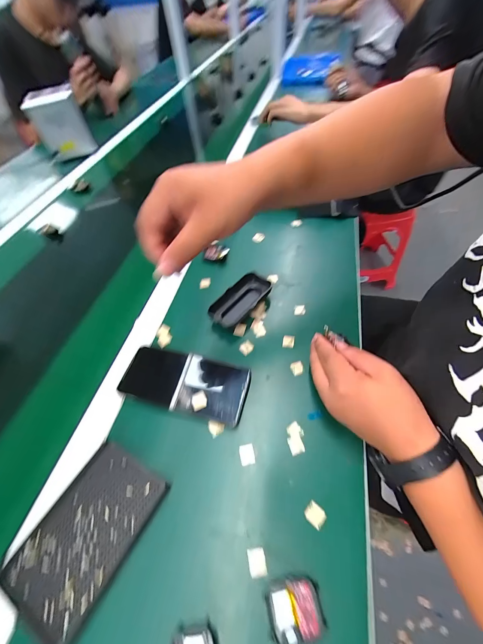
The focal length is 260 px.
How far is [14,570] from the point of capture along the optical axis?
0.241m

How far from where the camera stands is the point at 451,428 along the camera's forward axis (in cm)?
24.3

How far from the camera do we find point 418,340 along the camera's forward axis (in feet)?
1.182

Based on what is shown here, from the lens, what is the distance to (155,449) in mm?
302

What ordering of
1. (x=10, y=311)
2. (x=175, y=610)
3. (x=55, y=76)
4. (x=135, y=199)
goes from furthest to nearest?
(x=135, y=199) > (x=10, y=311) > (x=55, y=76) > (x=175, y=610)

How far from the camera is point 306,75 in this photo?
3.716ft

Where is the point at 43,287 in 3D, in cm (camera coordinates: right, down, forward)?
(-87.8, -15.5, 116.3)

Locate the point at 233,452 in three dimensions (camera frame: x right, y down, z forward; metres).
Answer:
(-0.009, 0.153, 0.307)

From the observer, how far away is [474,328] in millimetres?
253

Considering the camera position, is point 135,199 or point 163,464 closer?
point 163,464

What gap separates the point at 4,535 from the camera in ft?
1.837

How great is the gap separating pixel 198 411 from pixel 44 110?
3.107ft

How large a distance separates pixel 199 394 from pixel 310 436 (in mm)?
142

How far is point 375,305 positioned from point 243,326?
377 millimetres

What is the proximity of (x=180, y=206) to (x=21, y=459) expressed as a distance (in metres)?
0.788

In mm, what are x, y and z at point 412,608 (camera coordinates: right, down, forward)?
(461, 774, 707)

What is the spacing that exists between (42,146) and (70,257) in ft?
1.409

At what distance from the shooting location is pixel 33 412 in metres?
0.707

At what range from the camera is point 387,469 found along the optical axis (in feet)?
0.846

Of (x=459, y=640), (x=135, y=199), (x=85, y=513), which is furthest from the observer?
(x=135, y=199)

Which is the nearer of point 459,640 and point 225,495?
point 225,495

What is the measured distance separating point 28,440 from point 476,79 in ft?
3.393

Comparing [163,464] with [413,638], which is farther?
[413,638]
